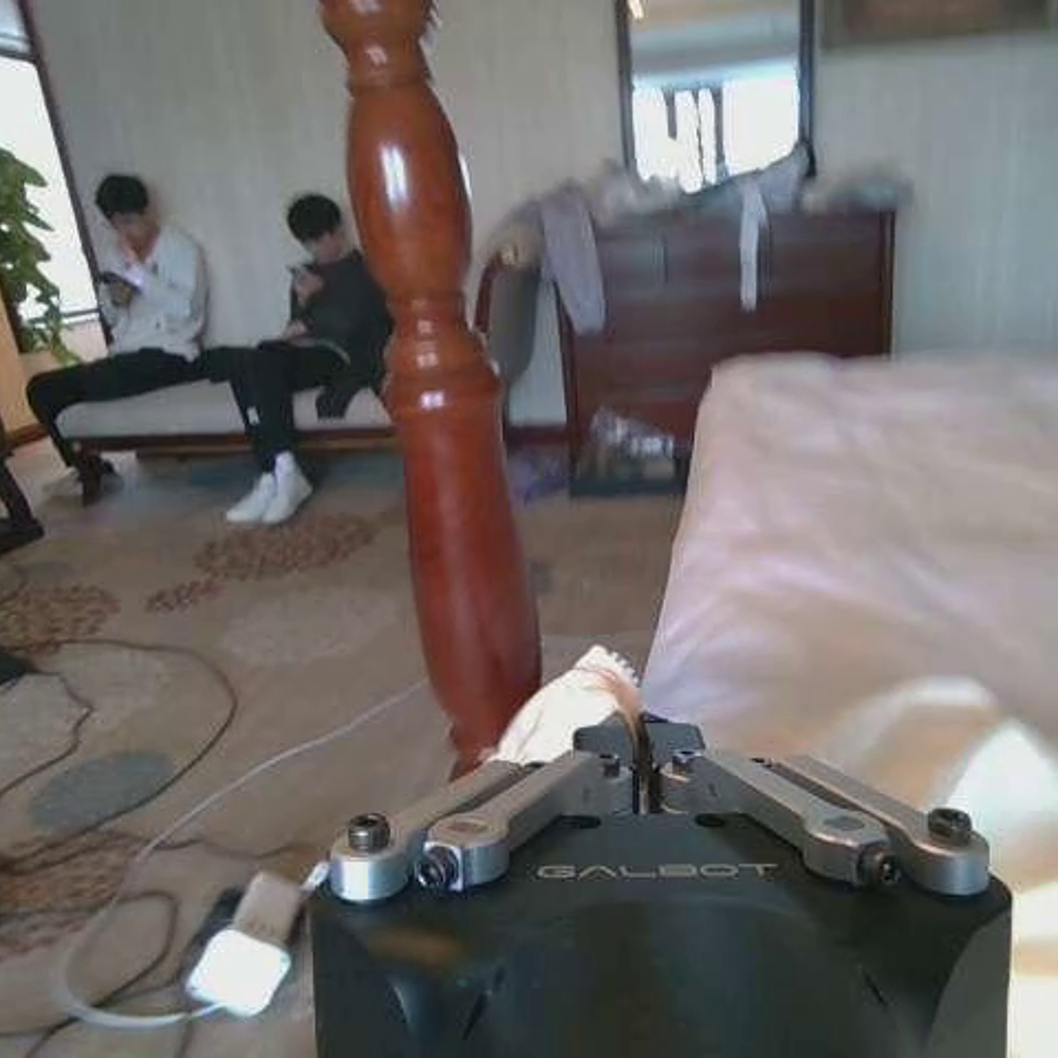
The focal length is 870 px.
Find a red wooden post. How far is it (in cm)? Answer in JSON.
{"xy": [406, 166], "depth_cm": 56.1}
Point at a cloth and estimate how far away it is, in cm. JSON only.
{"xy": [166, 318], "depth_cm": 363.3}
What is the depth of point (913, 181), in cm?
325.0
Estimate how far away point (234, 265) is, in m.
3.755
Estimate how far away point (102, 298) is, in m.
3.654
